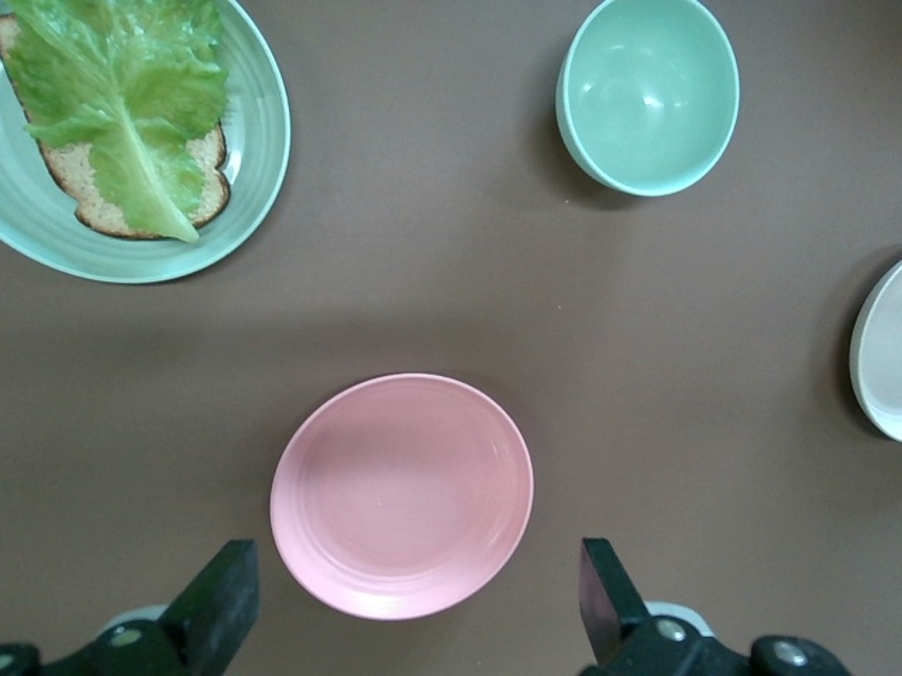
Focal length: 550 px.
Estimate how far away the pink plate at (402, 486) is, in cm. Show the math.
True span ≈ 19.7 cm
Edges: (272, 497), (532, 497)
Span in pixels = 532 − 272 = 260 px
Distance from the camera = focal length × true span / span in pixels = 550 × 19.7 / 260 = 41.7 cm
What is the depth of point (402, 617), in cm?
42.7
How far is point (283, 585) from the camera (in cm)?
42.6
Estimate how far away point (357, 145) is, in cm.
38.0
